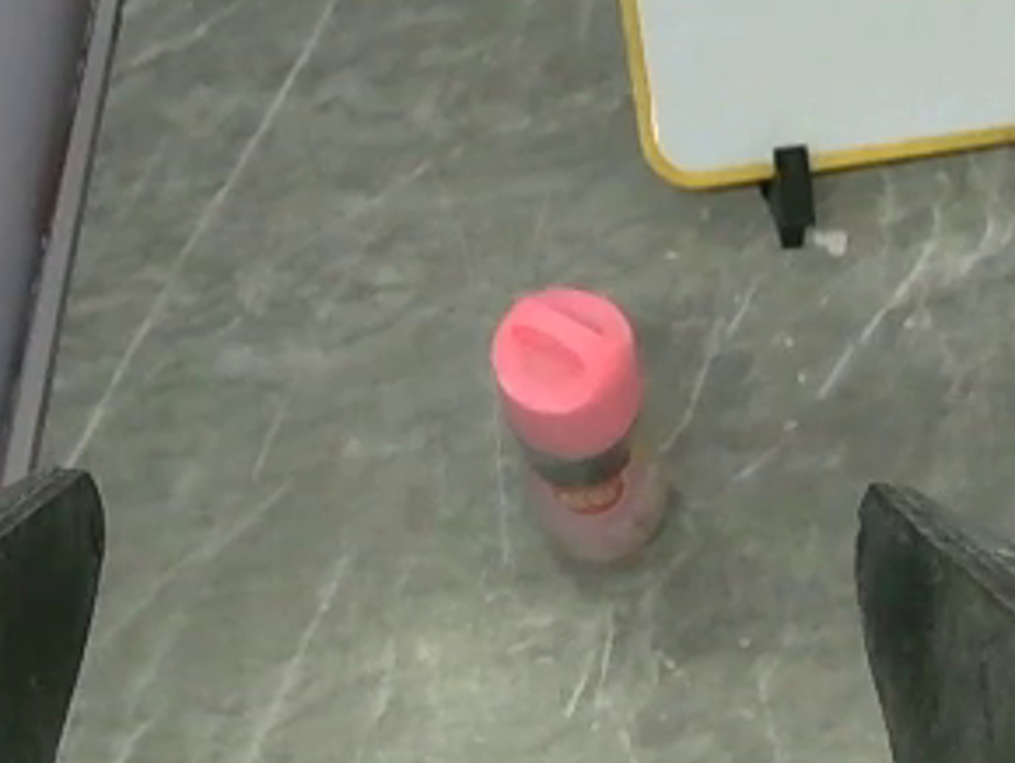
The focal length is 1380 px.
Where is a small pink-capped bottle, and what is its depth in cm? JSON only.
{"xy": [565, 351], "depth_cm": 38.5}
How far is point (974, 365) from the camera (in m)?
0.504
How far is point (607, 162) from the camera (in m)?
0.578
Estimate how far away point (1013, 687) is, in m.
0.113
